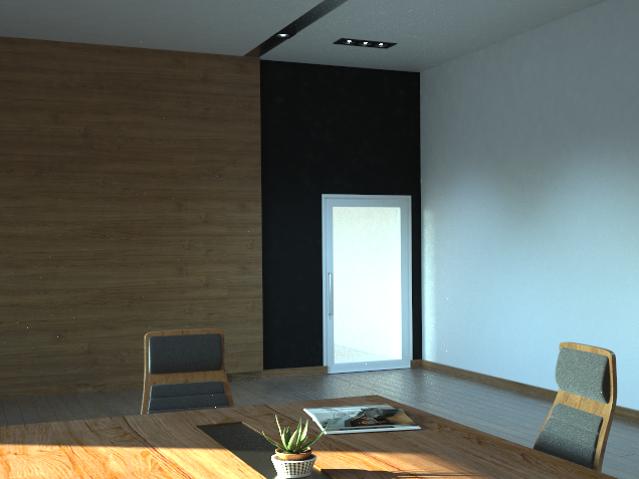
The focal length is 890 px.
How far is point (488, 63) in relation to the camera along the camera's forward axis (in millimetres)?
9718

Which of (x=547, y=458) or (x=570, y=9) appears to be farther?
(x=570, y=9)

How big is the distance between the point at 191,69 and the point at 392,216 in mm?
3011

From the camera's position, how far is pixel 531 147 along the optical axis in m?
8.97

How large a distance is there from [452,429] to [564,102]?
18.6 ft

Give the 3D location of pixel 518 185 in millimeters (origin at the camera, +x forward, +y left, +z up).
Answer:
(9182, -2072, 563)

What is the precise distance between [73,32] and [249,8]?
206cm

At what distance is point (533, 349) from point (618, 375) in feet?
4.24

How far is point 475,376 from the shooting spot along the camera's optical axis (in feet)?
32.6

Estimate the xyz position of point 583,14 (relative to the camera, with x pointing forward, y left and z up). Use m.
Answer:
(8.21, -2.45, 2.09)

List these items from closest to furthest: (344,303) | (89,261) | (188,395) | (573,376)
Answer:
(573,376) → (188,395) → (89,261) → (344,303)

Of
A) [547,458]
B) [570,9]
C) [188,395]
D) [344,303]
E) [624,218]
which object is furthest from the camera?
[344,303]

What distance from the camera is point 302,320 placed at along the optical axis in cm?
1059

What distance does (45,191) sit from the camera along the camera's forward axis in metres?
9.44

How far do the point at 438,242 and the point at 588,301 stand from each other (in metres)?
2.87

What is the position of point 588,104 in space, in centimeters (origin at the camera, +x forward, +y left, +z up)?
(815, -248, 124)

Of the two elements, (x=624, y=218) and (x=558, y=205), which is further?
(x=558, y=205)

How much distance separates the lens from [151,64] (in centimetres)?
986

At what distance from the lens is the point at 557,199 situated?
338 inches

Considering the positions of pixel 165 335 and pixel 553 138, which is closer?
pixel 165 335

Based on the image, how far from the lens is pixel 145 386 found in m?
4.36

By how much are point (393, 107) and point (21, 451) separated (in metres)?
8.40

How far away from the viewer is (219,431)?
3572 mm
